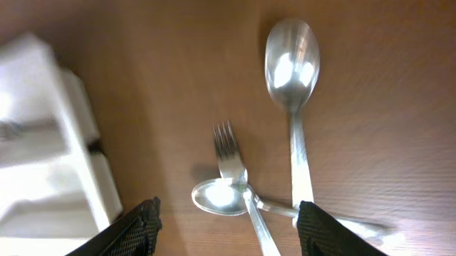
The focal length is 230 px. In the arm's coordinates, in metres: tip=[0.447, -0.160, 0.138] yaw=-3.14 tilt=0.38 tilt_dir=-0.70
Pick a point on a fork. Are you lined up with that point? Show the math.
Fork: at (231, 167)
Where the gripper would land: (267, 137)
Error right in the picture: about -0.036 m
Error up in the picture: about -0.036 m
Picture right, in the arm's axes = (cos(yaw), sin(yaw)) = (cos(-3.14), sin(-3.14)) = (-1.000, -0.002)
Picture up, in the arm's axes = (-sin(yaw), cos(yaw)) = (0.002, -1.000)
Move = error right * picture right + error up * picture up = -0.036 * (-1.000, -0.002) + (-0.036) * (0.002, -1.000) = (0.036, 0.036) m
New position = tip + move = (0.447, -0.160) + (0.036, 0.036) = (0.483, -0.124) m
Length of the move = sqrt(0.036^2 + 0.036^2) = 0.051 m
Lined up (within 0.02 m)? 0.051 >= 0.02, so no
